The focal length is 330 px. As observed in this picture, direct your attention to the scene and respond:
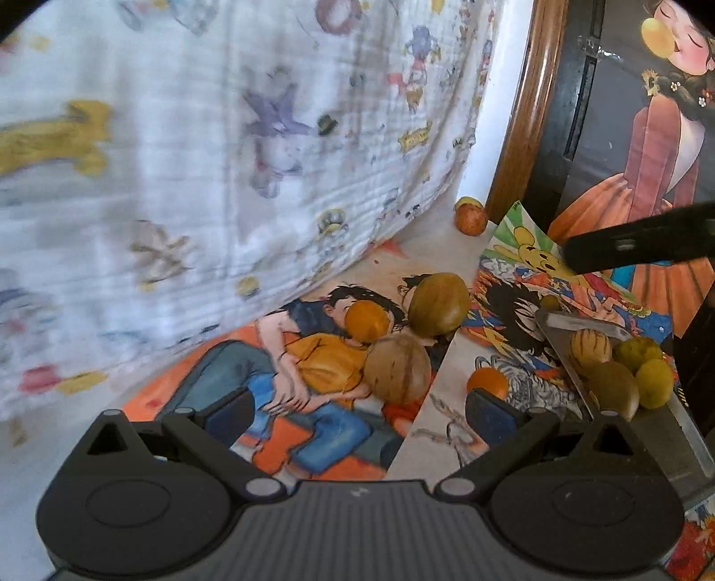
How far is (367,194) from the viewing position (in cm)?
26.4

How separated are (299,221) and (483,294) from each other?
27.8 cm

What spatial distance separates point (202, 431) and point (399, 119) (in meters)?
0.270

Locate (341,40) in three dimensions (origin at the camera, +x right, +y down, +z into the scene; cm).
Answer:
(-1.1, -16.0, 14.9)

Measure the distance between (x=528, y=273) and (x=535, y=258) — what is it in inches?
5.31

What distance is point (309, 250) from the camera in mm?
224

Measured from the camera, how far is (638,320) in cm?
39.4

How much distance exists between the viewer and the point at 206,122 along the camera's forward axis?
0.390 ft

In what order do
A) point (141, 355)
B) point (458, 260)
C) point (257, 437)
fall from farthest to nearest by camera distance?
point (458, 260) > point (257, 437) > point (141, 355)

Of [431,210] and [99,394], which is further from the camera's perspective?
[431,210]

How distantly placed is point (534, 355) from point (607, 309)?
9.27 inches

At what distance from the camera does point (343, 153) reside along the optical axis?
20.9cm

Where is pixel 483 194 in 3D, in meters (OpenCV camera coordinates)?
(0.272, -0.255, 0.665)

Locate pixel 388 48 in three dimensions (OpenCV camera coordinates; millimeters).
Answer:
(20, -189, 184)

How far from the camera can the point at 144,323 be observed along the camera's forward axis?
14.0cm

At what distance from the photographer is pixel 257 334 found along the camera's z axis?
0.812ft

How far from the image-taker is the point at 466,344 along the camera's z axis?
0.292 metres

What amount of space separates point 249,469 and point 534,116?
2.439 ft

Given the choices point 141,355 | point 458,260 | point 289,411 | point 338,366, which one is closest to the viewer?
point 141,355

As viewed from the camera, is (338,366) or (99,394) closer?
(99,394)

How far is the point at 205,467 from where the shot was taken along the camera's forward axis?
0.218ft

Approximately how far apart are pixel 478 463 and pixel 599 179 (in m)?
0.945

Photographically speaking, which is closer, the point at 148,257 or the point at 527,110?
the point at 148,257
